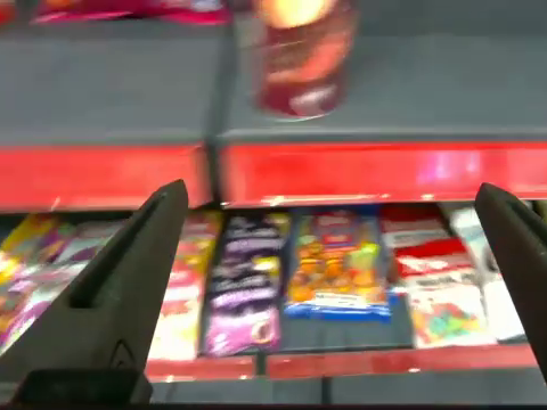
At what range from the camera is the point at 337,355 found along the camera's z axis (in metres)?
0.544

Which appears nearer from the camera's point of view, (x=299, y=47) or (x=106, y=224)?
(x=299, y=47)

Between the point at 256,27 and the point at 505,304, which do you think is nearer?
the point at 256,27

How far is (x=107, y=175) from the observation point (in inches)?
9.87

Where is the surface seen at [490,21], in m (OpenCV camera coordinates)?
(0.208, -0.176, 0.339)

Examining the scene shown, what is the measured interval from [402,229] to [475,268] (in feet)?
0.448

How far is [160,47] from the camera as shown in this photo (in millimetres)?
328

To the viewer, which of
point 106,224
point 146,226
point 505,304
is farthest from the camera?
point 106,224

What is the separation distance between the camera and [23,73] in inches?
12.04

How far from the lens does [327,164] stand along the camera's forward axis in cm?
23.6

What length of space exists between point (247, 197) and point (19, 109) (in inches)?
6.59

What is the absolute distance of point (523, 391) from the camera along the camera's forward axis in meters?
0.587

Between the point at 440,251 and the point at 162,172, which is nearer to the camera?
the point at 162,172

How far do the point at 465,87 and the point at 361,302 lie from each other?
0.381m

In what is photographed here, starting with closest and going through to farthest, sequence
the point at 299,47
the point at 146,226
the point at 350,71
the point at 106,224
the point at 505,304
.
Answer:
1. the point at 146,226
2. the point at 299,47
3. the point at 350,71
4. the point at 505,304
5. the point at 106,224

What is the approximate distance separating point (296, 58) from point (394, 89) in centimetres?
8.6

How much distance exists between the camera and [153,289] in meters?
0.102

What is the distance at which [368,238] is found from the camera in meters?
0.634

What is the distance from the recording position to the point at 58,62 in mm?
318

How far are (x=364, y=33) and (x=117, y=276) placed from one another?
0.312 metres

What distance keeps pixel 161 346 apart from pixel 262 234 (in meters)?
0.241

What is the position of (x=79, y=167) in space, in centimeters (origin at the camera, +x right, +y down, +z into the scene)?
(-12.4, -2.4, 25.1)

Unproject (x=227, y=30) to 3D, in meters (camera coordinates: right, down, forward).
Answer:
(-0.041, -0.159, 0.345)
